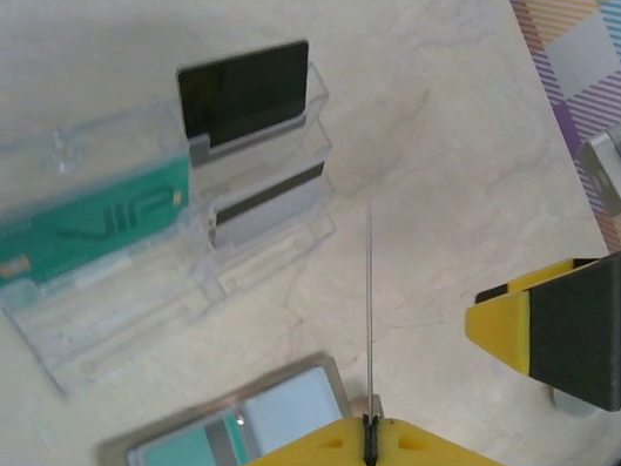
the black credit card at column 236, row 96 observed depth (m): 0.250
gripper opening for the black credit card at column 236, row 96 (m): 0.042
